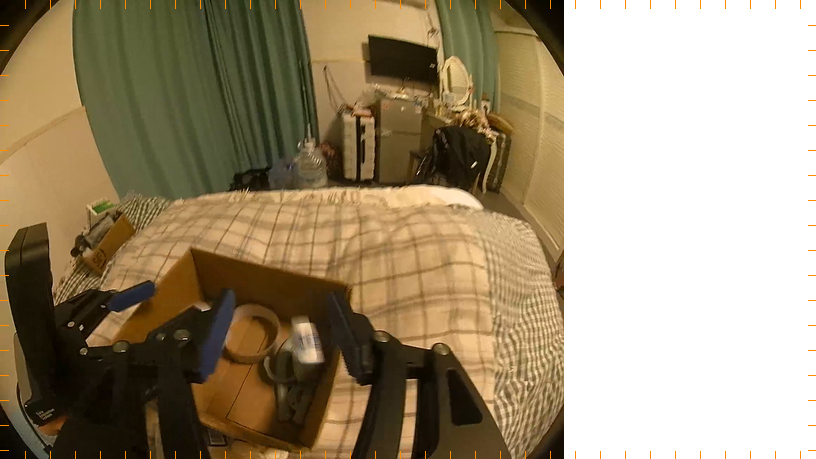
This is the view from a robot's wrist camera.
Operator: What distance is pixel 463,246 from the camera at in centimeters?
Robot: roughly 25.4 cm
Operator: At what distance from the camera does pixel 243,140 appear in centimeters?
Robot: roughly 216.3 cm
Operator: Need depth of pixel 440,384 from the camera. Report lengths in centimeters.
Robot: roughly 4.8 cm
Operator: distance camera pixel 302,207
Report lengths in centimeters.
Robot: roughly 51.2 cm
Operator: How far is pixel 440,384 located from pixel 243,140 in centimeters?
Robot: roughly 242.7 cm
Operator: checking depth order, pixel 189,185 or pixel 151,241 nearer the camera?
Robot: pixel 151,241
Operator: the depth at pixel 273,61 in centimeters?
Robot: roughly 160.6 cm
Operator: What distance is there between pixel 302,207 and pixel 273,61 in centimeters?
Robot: roughly 196.1 cm
